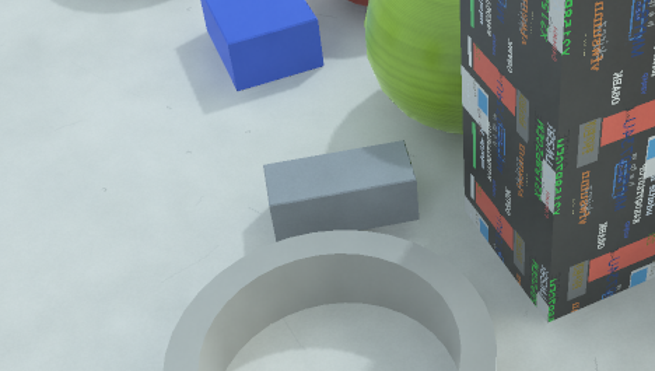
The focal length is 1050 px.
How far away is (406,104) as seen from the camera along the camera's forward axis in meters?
0.381

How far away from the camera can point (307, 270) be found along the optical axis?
33.8 centimetres

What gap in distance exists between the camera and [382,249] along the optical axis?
33.3 centimetres

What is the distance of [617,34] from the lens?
26.4cm

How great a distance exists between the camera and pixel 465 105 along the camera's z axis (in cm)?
33.7

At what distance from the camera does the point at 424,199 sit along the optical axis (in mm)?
381
